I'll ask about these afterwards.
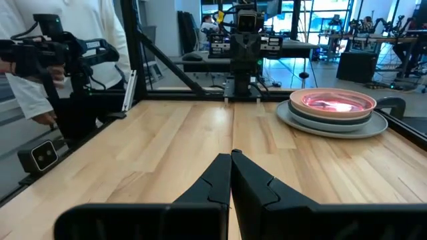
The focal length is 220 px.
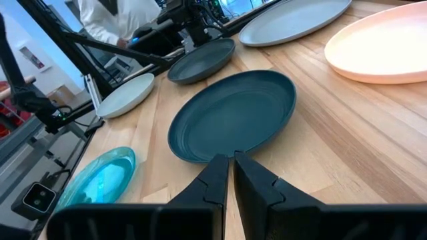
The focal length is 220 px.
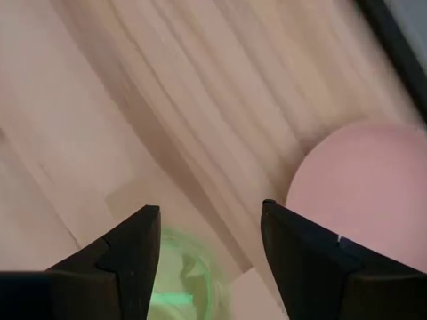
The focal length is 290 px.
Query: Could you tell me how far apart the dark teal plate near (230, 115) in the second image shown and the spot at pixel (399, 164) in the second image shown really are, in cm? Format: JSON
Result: {"answer_cm": 21.8}
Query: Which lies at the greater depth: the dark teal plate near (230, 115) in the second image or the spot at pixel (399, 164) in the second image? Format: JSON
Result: {"answer": "dark teal plate near (230, 115) in the second image"}
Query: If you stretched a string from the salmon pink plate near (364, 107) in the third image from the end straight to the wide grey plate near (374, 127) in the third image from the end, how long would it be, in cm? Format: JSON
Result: {"answer_cm": 5.2}
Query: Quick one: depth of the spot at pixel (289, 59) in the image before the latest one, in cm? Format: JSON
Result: {"answer_cm": 42.1}
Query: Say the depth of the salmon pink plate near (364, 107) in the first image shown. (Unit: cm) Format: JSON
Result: {"answer_cm": 52.8}
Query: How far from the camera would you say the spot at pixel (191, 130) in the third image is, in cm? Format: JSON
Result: {"answer_cm": 31.5}
